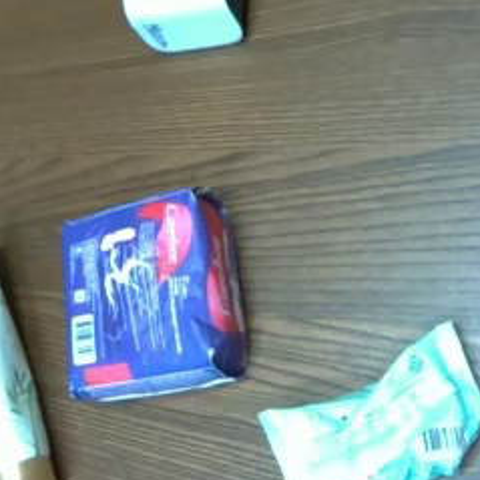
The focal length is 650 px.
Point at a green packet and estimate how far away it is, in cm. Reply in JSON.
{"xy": [366, 444], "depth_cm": 37.3}
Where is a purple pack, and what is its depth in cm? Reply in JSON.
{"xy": [147, 252], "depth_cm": 44.4}
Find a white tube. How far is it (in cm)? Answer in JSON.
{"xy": [11, 432], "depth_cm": 48.0}
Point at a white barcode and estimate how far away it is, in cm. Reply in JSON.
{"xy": [81, 324], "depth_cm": 46.1}
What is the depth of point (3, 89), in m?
0.661
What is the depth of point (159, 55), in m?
0.572
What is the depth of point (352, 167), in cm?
45.5
